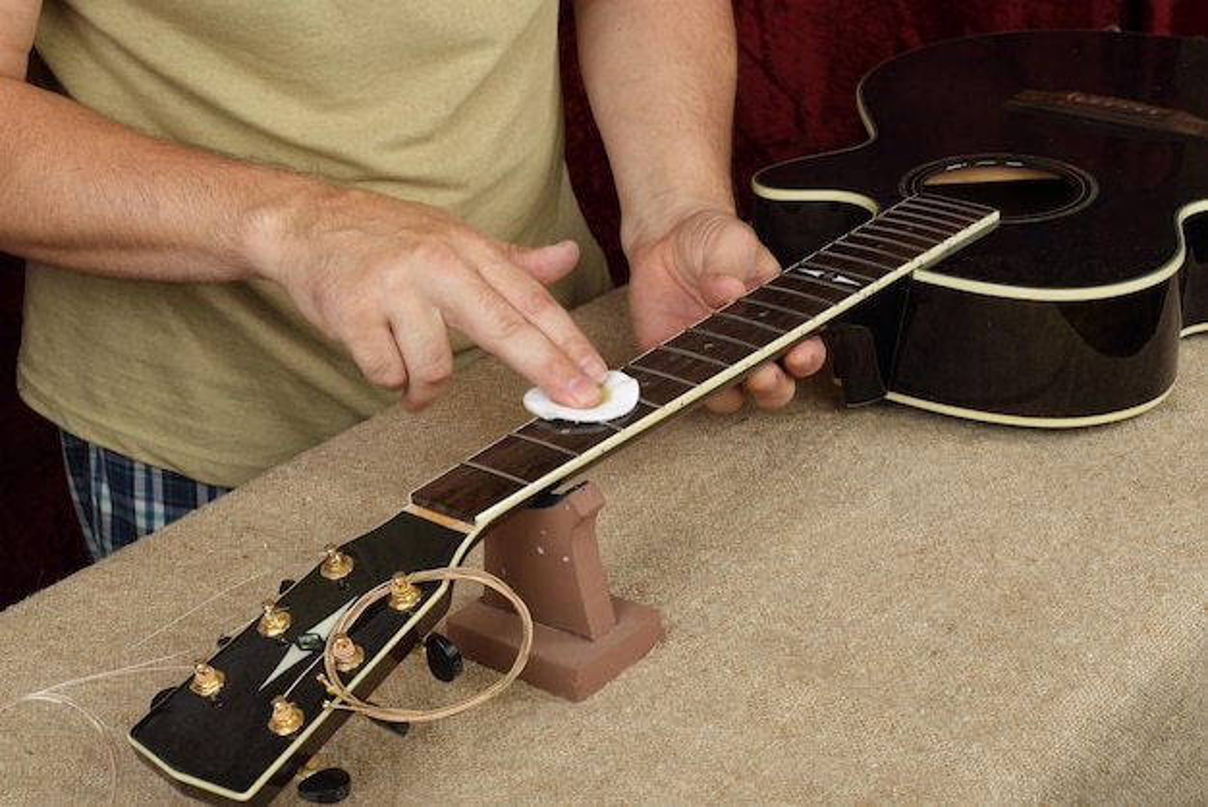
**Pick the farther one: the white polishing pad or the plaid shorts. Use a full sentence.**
Checking the white polishing pad against the plaid shorts, the farther from the camera turns out to be the plaid shorts.

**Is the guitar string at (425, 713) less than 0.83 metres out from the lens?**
No

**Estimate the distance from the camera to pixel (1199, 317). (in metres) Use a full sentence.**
Pixel (1199, 317) appears at a camera distance of 1.56 metres.

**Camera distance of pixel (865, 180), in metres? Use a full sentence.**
The distance between the camera and pixel (865, 180) comes out to 1.60 metres.

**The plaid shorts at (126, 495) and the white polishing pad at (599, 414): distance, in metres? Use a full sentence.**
The white polishing pad at (599, 414) lies at a distance from the plaid shorts at (126, 495) of about 0.50 metres.

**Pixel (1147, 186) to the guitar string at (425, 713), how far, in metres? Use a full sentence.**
The distance from pixel (1147, 186) to the guitar string at (425, 713) is 0.65 metres.

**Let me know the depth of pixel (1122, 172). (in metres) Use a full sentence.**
The camera is separated from pixel (1122, 172) by 1.58 metres.

